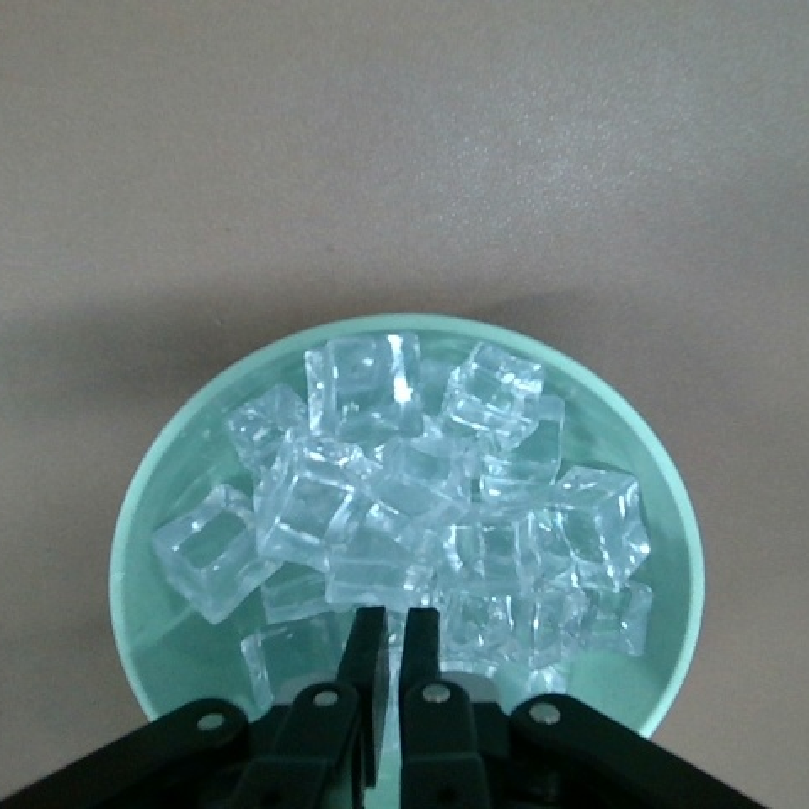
If the ice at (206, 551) were pushed farther away from the gripper in the camera view, which side of the gripper would it end up on, right or left? left
If the camera were level and pointing due south, would the ice be toward the west or east? east
